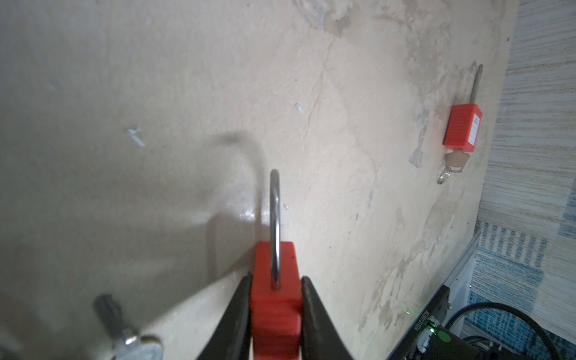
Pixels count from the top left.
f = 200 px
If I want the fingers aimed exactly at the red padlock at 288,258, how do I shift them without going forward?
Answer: 0.7 cm right, then 0.9 cm up
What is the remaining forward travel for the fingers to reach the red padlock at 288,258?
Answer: 1.0 cm
